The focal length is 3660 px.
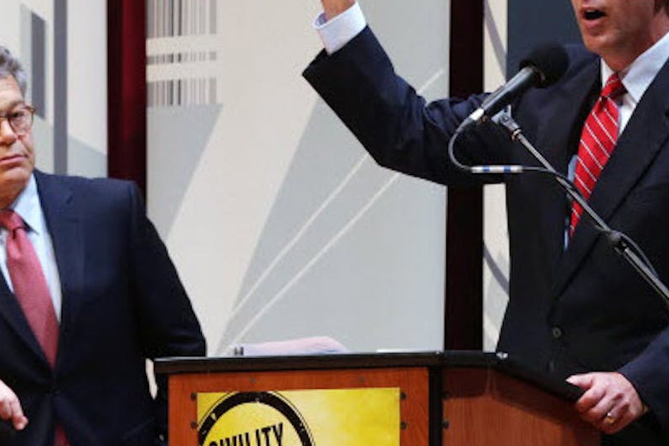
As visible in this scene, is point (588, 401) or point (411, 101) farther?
point (411, 101)

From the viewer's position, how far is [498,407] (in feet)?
18.6

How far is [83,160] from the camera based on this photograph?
32.8 feet

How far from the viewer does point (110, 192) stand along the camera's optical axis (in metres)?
7.97

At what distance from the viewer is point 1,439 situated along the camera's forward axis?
7.32 m

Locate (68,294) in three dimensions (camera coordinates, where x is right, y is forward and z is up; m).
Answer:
(-0.56, 7.64, -0.15)

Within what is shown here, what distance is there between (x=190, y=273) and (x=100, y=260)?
1.95 meters

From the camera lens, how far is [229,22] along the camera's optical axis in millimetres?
9768

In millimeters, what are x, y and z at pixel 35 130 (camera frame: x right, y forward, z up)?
(-822, 10042, 256)

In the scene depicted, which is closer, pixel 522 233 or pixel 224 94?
pixel 522 233

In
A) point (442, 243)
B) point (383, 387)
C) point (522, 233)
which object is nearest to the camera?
point (383, 387)

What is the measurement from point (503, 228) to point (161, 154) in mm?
1184

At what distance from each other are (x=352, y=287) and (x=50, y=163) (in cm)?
105

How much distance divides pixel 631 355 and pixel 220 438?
0.89 meters

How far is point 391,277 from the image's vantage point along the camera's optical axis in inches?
369

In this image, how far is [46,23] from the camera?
10.1 metres

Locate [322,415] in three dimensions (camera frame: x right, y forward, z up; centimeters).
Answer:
(-2, 566, -30)

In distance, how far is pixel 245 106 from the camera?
9706 mm

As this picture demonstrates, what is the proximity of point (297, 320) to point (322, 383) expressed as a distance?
12.6 ft

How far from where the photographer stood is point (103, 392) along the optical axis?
769 cm

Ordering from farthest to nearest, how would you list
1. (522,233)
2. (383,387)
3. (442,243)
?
(442,243) → (522,233) → (383,387)

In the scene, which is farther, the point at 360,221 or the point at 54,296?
the point at 360,221

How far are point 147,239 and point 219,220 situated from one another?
5.86 feet
